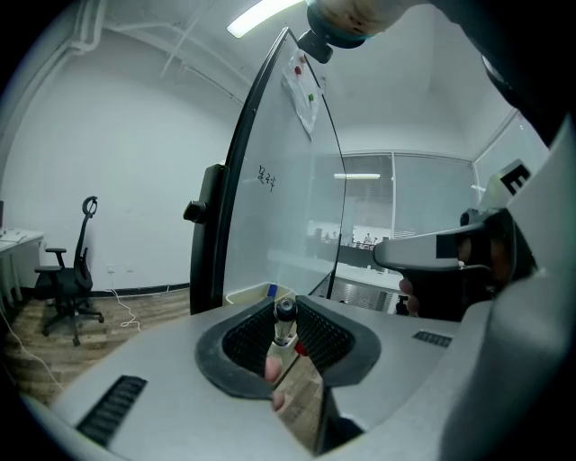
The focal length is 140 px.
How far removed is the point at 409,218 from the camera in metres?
1.462

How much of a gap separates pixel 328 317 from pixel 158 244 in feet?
6.826

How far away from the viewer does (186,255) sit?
5.554ft

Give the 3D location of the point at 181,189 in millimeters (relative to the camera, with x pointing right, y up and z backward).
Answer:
(-1399, 575, -1523)

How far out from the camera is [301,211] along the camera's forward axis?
1.222 feet

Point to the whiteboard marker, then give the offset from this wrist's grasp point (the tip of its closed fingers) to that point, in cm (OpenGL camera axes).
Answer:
(285, 327), offset (-0.8, -2.6, 1.0)

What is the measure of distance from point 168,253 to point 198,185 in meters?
1.027

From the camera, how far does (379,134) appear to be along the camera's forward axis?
1.614m

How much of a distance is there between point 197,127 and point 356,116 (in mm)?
2582

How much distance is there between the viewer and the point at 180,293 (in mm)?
1497

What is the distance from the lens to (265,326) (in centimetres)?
8.6

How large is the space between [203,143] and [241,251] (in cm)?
228.8

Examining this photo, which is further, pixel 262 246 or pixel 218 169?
pixel 262 246

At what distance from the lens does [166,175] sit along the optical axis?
1.316m

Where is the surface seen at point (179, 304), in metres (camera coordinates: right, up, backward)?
(-1.268, -0.871, -1.270)

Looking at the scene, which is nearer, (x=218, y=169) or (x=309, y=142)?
(x=218, y=169)

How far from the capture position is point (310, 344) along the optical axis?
8.1 cm

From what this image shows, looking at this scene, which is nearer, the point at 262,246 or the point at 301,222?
the point at 262,246
